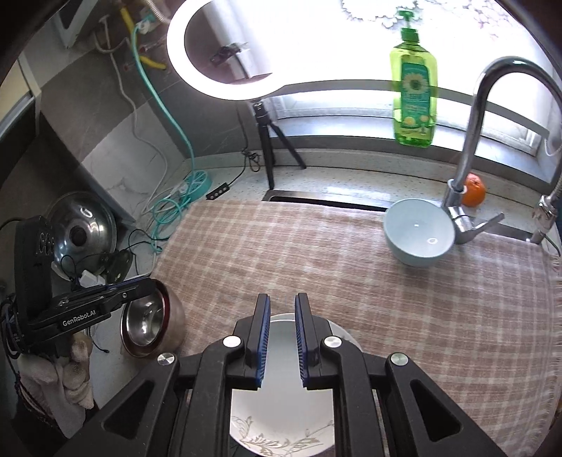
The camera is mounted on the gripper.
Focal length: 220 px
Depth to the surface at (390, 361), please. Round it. About 0.06m
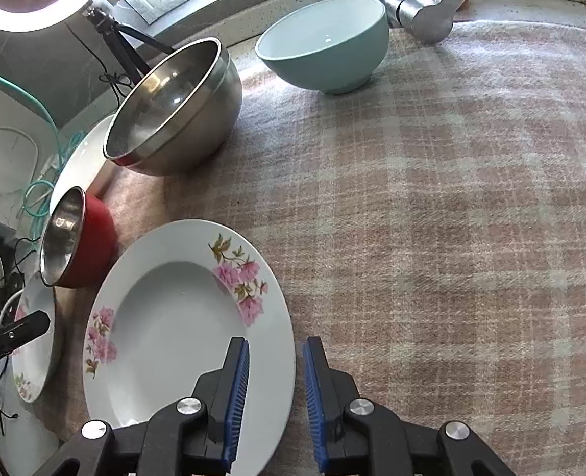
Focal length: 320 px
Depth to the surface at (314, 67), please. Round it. About 0.20m
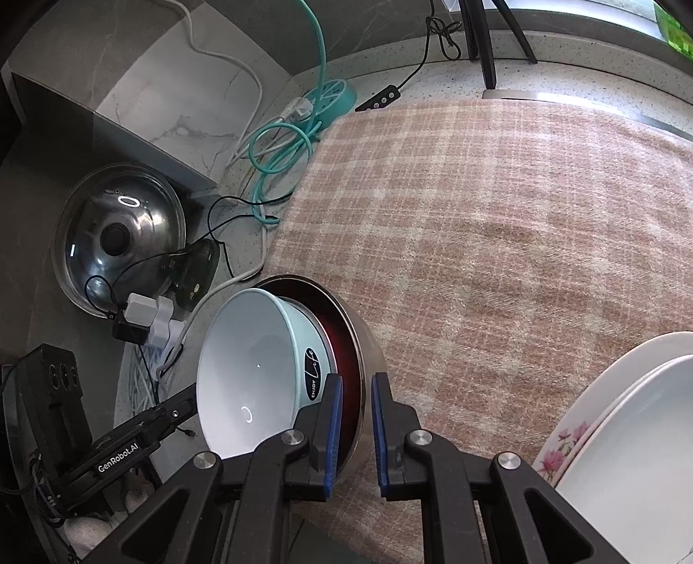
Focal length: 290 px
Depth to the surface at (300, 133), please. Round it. About 0.35m
